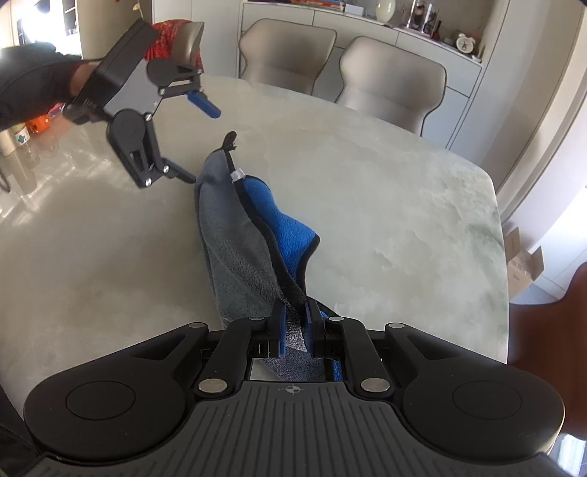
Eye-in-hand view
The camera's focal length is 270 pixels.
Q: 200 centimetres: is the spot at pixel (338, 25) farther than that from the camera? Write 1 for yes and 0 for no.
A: 0
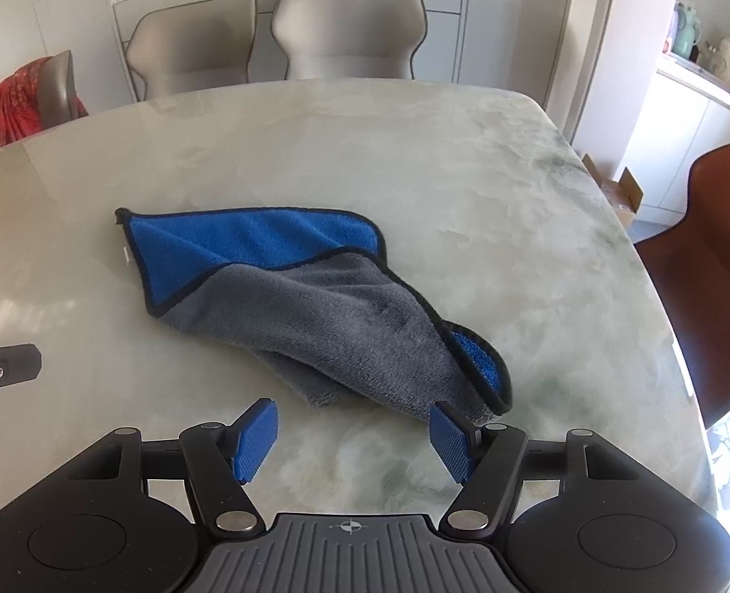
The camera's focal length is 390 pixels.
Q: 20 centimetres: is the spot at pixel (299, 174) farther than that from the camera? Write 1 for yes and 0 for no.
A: 1
